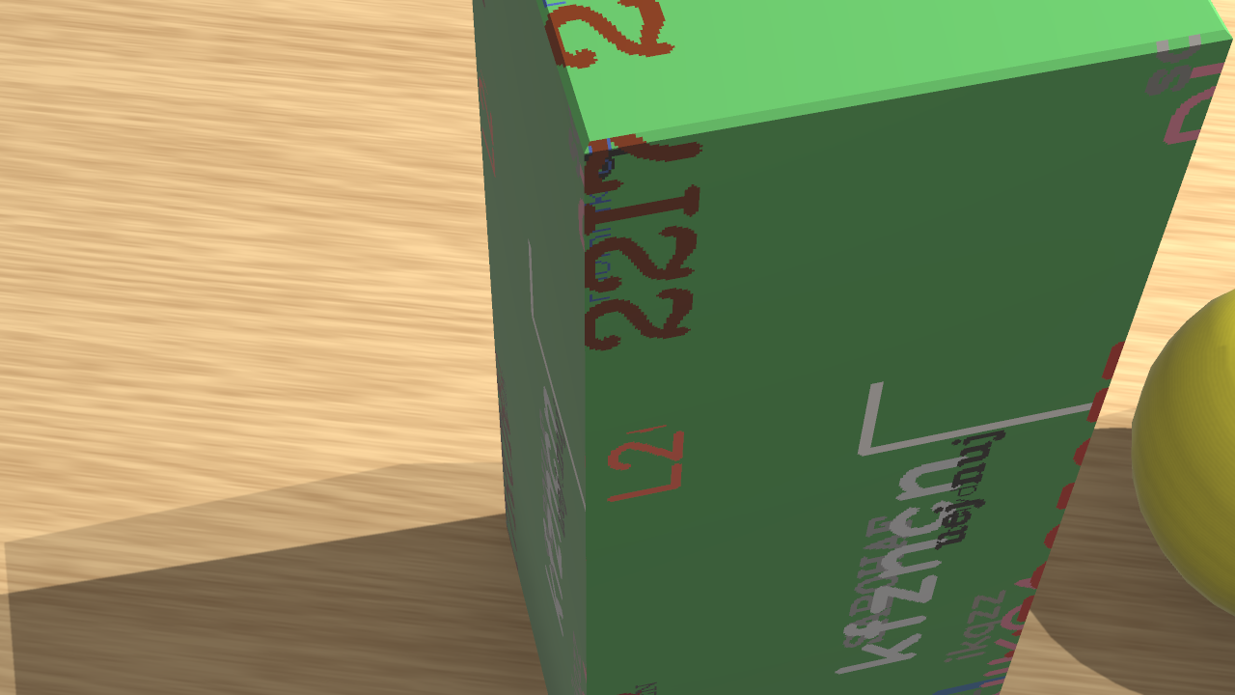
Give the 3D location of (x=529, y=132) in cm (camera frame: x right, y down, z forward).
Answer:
(-1.1, -2.6, 24.8)

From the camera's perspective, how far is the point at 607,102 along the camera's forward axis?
21.1 cm

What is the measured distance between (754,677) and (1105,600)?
10.1 centimetres

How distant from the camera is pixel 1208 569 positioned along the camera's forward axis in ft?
1.166

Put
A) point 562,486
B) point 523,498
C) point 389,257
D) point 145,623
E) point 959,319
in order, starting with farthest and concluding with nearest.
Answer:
1. point 389,257
2. point 145,623
3. point 523,498
4. point 562,486
5. point 959,319

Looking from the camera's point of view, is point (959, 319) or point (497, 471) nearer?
point (959, 319)

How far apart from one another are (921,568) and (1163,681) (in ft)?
0.328

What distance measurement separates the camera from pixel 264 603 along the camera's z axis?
0.385m

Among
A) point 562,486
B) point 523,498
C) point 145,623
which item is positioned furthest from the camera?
point 145,623

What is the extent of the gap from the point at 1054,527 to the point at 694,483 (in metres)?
0.065

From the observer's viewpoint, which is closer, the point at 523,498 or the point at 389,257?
the point at 523,498

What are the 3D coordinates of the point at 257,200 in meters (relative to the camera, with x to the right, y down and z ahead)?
(-0.078, -0.032, 0.443)

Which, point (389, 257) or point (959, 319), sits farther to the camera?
point (389, 257)

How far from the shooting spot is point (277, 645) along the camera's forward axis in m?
0.380

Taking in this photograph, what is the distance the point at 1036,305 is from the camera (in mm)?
251

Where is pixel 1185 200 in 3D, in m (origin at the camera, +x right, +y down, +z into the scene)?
(0.124, -0.032, 0.446)

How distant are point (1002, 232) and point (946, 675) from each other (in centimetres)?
11.7

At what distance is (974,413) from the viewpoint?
0.268 metres

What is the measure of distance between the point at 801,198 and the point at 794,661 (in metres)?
0.113

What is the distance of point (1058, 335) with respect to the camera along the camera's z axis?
0.258 metres

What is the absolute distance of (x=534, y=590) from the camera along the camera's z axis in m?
0.361

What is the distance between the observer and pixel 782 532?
28.1 cm

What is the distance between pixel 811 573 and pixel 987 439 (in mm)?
35
